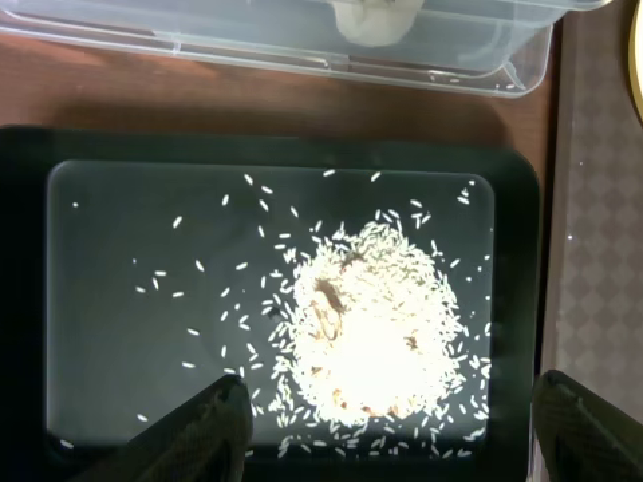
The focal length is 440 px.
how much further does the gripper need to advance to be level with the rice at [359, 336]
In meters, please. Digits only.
0.13
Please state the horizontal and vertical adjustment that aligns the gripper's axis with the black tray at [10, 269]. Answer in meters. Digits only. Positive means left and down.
+0.19, +0.03
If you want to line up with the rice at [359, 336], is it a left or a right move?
left
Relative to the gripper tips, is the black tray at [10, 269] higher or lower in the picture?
higher
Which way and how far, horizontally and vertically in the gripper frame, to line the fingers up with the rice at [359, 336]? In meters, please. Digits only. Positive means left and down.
+0.02, +0.08
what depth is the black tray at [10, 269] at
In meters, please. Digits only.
0.21
